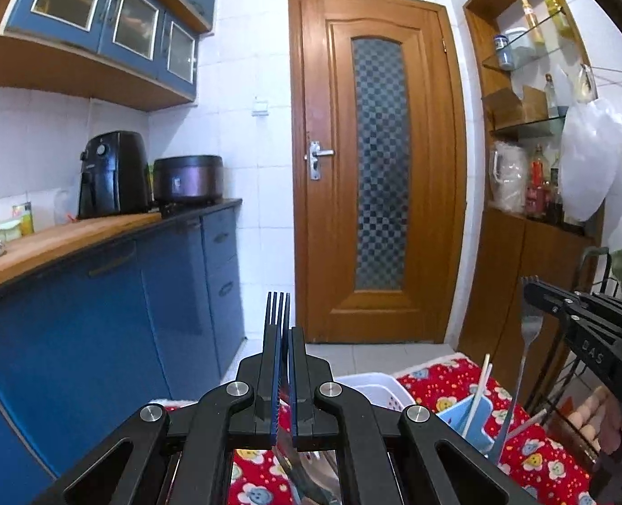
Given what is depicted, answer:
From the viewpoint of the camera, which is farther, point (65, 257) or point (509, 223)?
point (509, 223)

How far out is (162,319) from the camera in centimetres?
69.4

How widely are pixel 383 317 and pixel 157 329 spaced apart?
44.10 inches

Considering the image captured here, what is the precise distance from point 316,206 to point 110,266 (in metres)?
0.960

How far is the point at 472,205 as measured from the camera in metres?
1.255

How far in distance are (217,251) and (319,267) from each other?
50.4 cm

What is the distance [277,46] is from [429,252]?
1291 millimetres

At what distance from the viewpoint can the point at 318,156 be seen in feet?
4.041

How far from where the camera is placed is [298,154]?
1.238 metres

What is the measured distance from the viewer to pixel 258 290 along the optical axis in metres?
1.445

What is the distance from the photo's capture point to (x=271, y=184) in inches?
51.39

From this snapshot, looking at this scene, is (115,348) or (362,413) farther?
(115,348)

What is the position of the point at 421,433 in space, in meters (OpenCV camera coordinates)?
(0.030, 0.046, 0.057)

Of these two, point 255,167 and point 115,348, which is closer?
point 115,348

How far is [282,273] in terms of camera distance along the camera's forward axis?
4.646 feet

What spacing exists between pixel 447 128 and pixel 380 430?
145.0cm

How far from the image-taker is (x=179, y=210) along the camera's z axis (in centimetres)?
84.9

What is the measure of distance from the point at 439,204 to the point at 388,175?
298mm

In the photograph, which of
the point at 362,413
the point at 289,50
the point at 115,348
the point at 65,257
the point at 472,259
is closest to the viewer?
the point at 362,413

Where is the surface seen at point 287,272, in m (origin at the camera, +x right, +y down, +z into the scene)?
(-0.120, 0.100, 1.415)

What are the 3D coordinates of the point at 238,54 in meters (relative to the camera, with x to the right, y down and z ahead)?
(-0.343, -1.017, 1.128)

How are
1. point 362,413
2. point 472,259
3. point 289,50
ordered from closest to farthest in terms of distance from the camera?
1. point 362,413
2. point 289,50
3. point 472,259

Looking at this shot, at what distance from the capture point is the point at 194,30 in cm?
100.3
